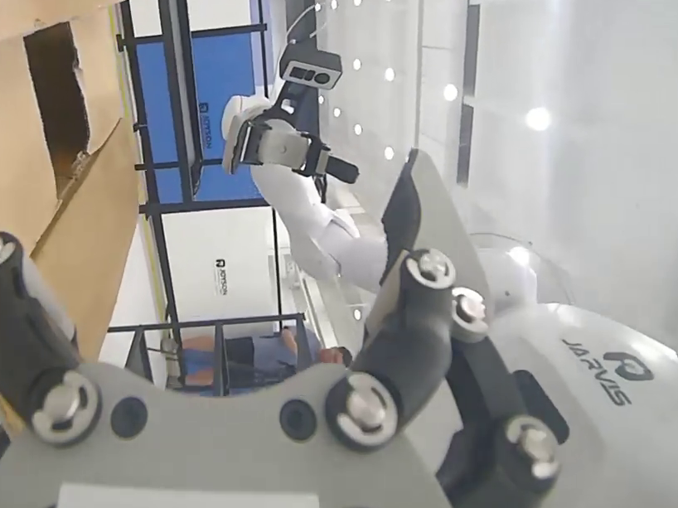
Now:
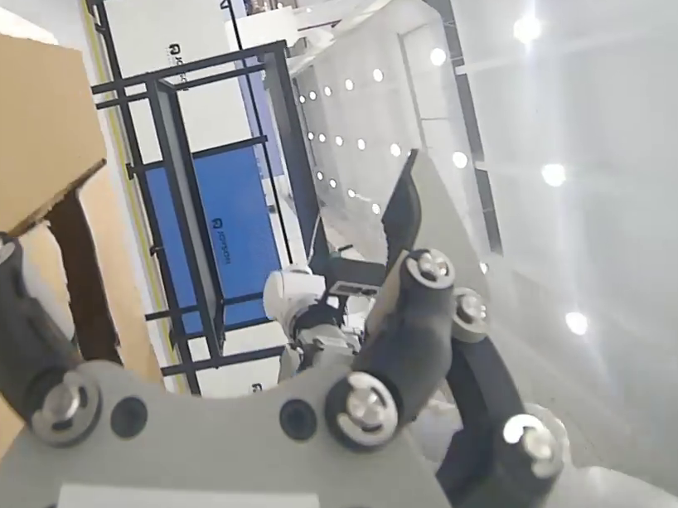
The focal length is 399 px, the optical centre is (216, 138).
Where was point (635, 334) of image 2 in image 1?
[572, 276]
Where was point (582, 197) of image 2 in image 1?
[558, 144]
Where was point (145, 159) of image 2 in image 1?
[137, 32]
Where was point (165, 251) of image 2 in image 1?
[148, 127]
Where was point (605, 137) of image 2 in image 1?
[599, 88]
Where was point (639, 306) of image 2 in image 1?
[583, 252]
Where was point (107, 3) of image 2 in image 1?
out of view
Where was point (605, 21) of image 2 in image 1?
out of view
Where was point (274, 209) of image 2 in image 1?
hidden
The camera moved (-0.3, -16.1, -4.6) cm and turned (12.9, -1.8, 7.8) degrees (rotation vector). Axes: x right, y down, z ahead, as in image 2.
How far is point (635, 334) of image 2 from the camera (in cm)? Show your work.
Same point in image 1: (572, 276)
Lens distortion: too large to triangulate
Depth by eye ~ 368.7 cm
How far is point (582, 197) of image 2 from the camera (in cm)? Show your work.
Same point in image 1: (558, 144)
Lens distortion: too large to triangulate
Depth by eye ~ 398.0 cm
